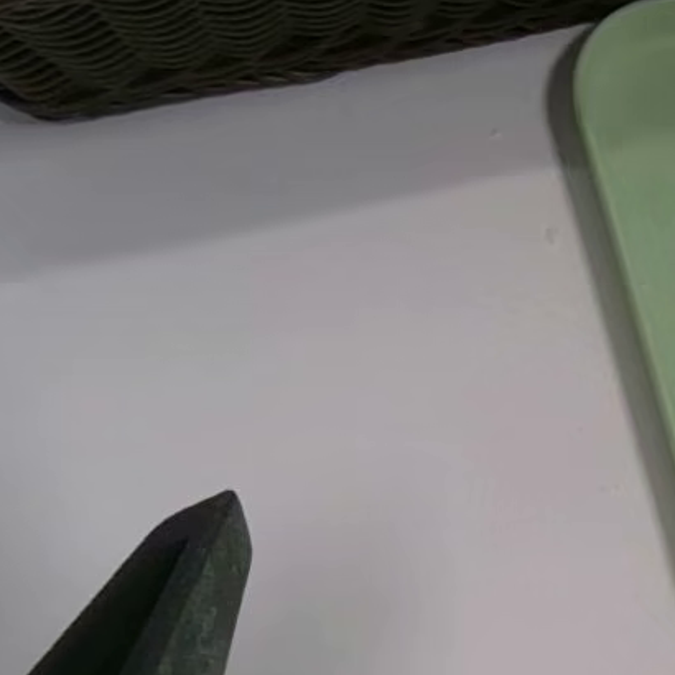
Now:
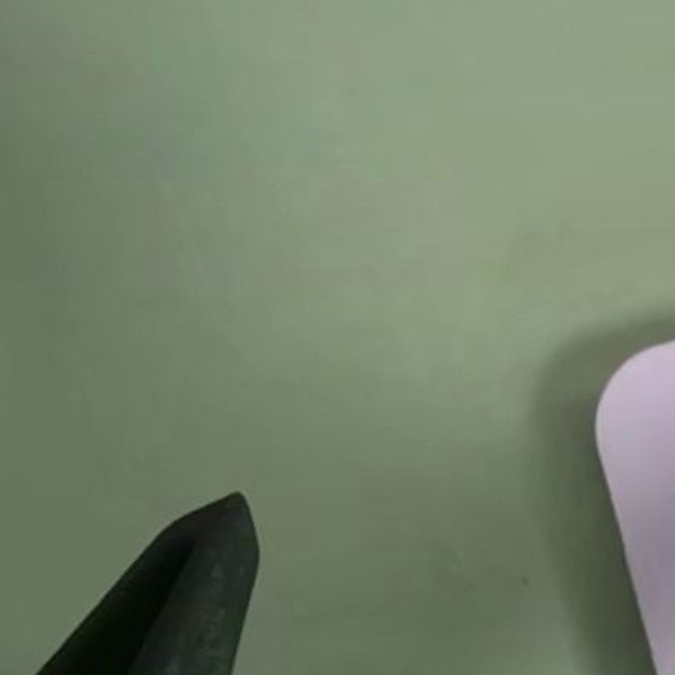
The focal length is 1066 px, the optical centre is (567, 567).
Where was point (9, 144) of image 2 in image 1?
out of view
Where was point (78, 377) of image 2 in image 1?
out of view
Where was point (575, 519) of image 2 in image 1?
out of view
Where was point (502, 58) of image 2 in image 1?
out of view
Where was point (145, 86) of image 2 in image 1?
out of view
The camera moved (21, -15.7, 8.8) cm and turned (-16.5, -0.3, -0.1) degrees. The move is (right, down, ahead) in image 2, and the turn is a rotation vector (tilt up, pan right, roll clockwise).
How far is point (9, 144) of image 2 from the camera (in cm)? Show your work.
In image 1: out of view, so can't triangulate
Depth ≈ 20.2 cm
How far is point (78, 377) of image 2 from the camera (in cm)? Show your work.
In image 1: out of view, so can't triangulate
Depth ≈ 20.5 cm
